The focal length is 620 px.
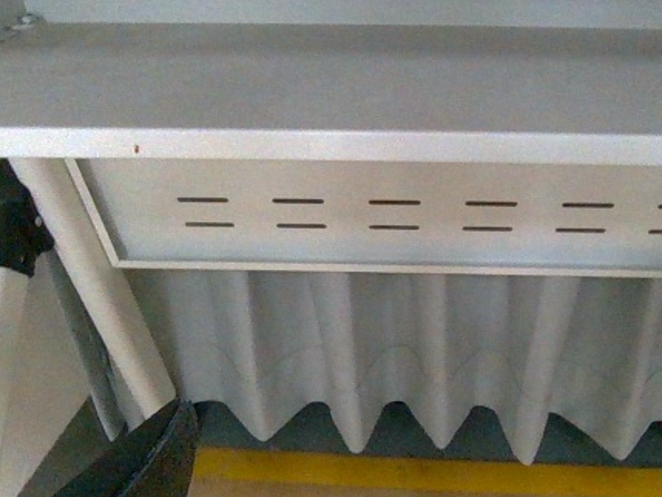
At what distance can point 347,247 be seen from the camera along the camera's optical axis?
60.1cm

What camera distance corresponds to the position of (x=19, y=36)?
0.519 metres

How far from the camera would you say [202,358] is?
763 mm

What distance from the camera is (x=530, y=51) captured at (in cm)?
48.4

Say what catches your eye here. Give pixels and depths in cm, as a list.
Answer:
- black joint [10,219]: 54.5 cm

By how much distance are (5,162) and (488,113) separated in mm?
403

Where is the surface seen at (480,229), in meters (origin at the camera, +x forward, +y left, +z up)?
(0.573, -0.141, 0.018)

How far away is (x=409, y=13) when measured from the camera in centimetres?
46.3

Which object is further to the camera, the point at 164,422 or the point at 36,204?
the point at 36,204

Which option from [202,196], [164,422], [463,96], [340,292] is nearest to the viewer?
[164,422]

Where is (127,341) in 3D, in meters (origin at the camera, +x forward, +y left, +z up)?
(0.655, 0.211, -0.098)

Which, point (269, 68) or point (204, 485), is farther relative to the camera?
point (204, 485)

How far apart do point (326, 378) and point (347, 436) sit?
0.078 meters

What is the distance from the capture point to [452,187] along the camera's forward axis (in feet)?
1.781

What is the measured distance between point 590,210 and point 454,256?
13.4 cm

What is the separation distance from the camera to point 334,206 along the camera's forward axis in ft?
1.872

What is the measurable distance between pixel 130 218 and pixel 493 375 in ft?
1.467

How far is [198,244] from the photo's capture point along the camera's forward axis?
0.596 m
